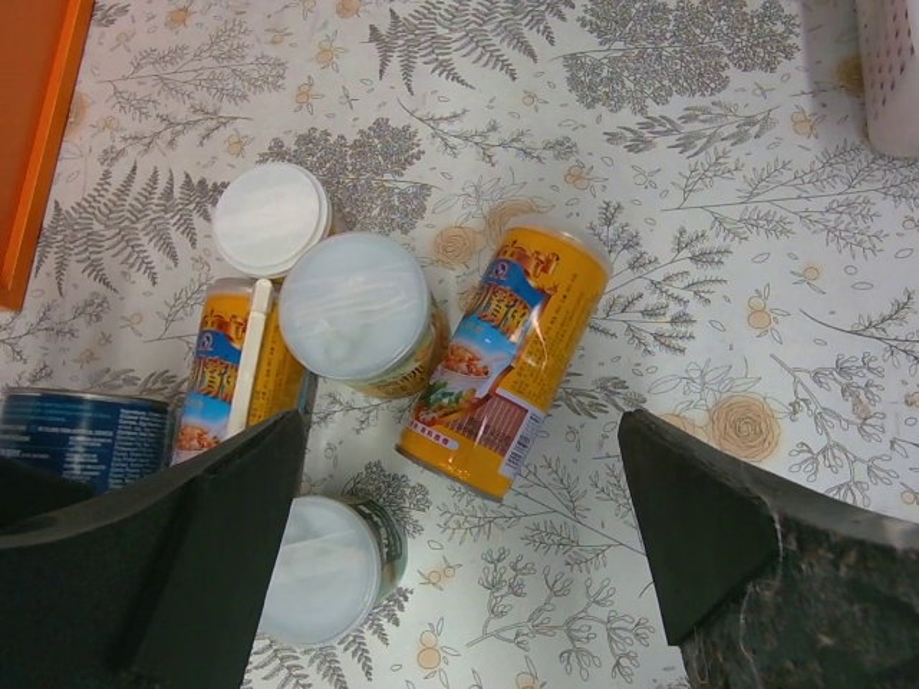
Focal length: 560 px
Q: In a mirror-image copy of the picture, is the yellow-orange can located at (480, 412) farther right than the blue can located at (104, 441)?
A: no
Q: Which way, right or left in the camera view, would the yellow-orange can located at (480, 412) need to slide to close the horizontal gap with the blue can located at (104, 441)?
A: left
